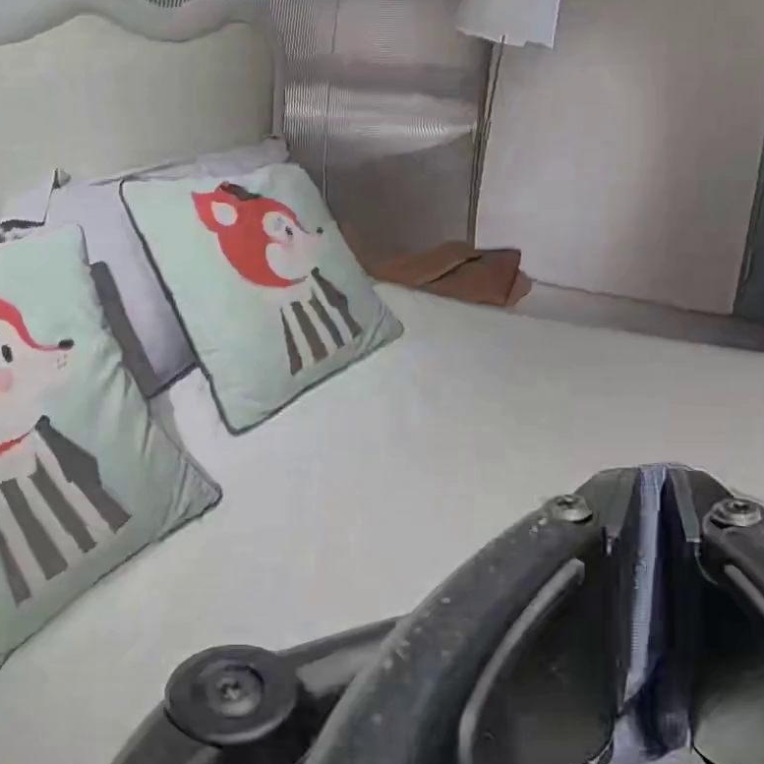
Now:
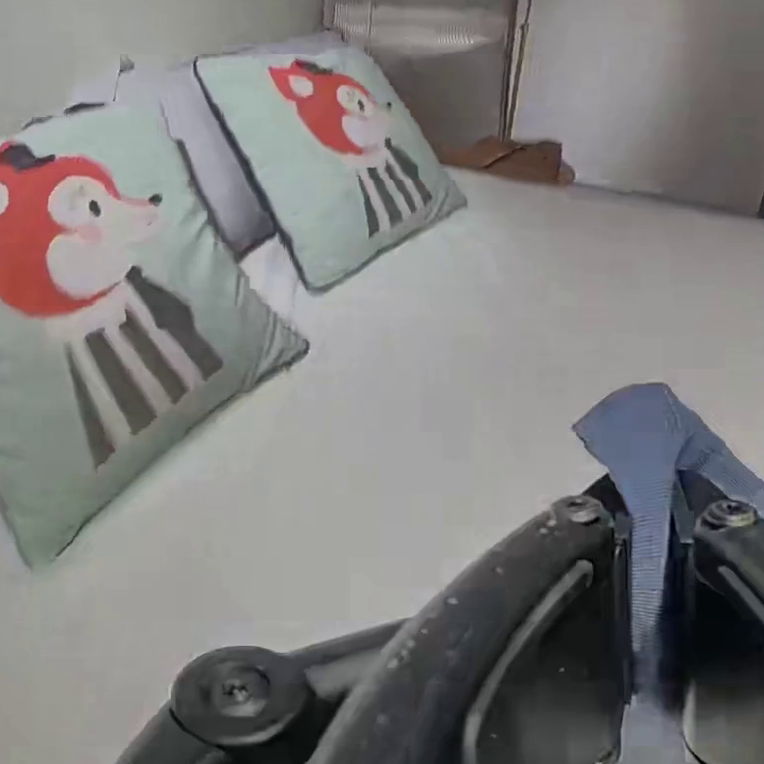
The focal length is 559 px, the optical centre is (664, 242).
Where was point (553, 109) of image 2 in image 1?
[519, 209]
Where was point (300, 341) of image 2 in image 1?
[212, 489]
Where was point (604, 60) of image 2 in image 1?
[572, 156]
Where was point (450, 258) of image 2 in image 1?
[376, 397]
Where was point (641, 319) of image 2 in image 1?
[566, 476]
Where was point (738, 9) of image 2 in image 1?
[708, 102]
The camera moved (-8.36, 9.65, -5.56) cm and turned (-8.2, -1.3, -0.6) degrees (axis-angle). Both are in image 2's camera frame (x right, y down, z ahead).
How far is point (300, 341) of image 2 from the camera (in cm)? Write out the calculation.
Match in image 1: (212, 489)
Lens distortion: too large to triangulate
Depth ≈ 57.6 cm
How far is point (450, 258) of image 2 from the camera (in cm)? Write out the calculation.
Match in image 1: (376, 397)
Lens distortion: too large to triangulate
Depth ≈ 85.5 cm
